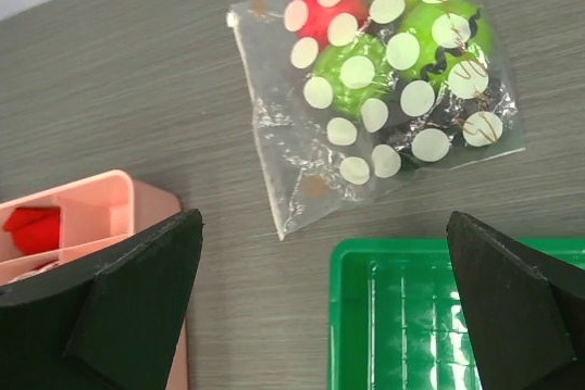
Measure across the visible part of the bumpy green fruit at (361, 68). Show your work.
True size ≈ 5.5 cm
Edge pixels: (331, 88), (385, 54)
Apparent size = sqrt((385 - 331)^2 + (88 - 54)^2) = 64 px
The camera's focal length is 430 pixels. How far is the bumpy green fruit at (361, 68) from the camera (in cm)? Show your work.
Distance = focal length * true size / apparent size = 430 * 5.5 / 64 = 37.0 cm
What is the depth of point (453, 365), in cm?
34.9
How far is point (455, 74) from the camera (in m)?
0.327
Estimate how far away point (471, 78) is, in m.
0.324
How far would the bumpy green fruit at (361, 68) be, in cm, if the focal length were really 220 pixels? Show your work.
Distance = focal length * true size / apparent size = 220 * 5.5 / 64 = 18.9 cm
